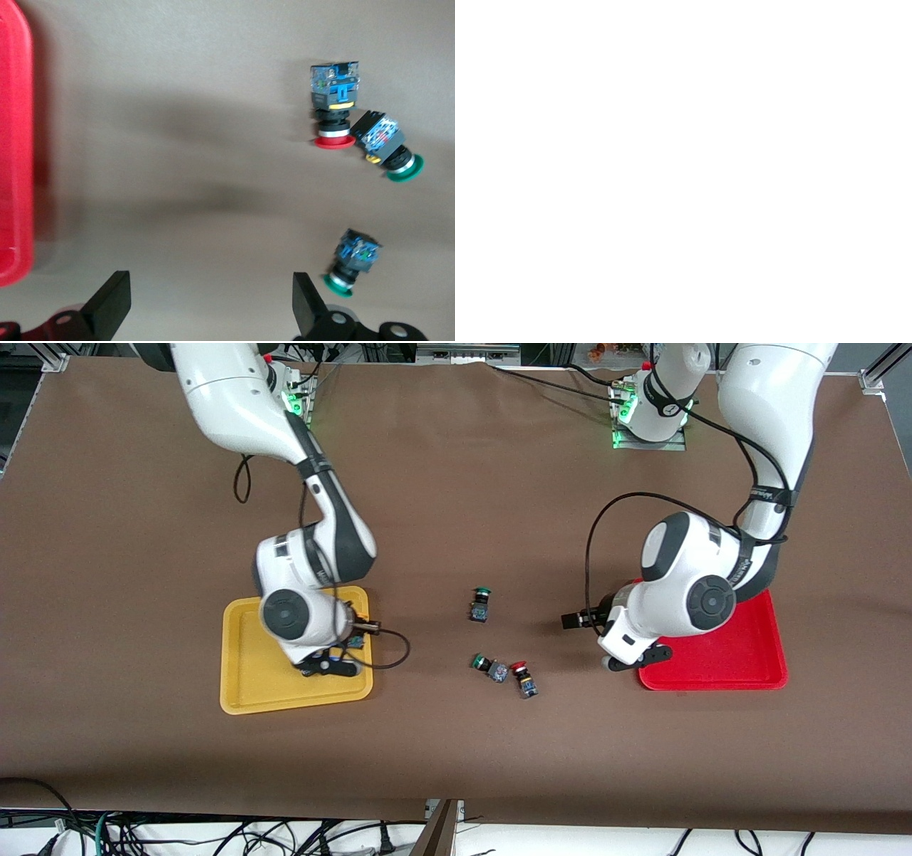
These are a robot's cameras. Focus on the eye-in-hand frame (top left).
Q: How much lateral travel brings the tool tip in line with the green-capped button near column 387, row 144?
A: I'd say 17.0 cm to the right.
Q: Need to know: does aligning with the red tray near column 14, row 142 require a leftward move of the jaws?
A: Yes
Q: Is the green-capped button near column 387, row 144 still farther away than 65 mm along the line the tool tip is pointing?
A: Yes
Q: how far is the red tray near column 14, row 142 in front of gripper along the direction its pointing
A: Roughly 6.1 cm.
